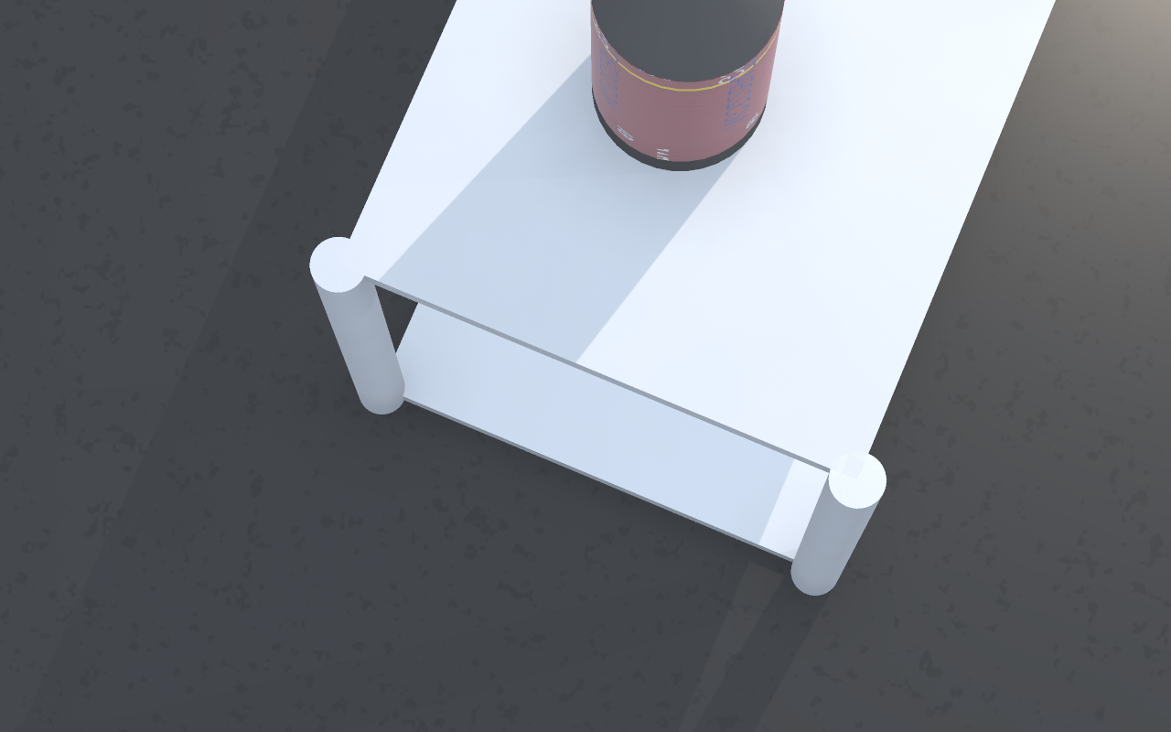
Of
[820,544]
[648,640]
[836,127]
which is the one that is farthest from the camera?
[648,640]

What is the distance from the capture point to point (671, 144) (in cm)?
125.1

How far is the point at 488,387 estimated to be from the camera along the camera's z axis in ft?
5.015

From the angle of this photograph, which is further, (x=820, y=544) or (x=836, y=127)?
(x=820, y=544)

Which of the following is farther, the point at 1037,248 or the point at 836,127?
the point at 1037,248

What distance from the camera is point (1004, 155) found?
5.112ft

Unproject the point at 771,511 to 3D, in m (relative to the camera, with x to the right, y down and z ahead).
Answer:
(0.084, 0.066, 1.517)

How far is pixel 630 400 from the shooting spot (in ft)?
5.010

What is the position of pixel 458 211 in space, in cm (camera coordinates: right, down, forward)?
(-4.8, -5.9, 128.7)

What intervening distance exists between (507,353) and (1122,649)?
0.307 m

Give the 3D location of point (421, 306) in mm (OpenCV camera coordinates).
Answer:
(-75, -27, 1536)

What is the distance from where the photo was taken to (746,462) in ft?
4.991

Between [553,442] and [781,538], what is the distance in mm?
111

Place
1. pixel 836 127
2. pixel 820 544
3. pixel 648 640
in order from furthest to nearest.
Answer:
pixel 648 640 → pixel 820 544 → pixel 836 127

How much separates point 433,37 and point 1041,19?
366 millimetres

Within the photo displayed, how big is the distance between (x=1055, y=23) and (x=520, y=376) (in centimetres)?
30.0

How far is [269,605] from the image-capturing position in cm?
152.0

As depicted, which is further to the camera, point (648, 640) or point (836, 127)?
point (648, 640)

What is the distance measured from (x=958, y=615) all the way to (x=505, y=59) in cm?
37.4

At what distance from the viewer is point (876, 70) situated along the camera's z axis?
1.297 m

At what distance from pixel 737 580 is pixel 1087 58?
0.294 meters

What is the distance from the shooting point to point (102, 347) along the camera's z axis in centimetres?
154.3

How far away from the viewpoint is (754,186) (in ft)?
4.228
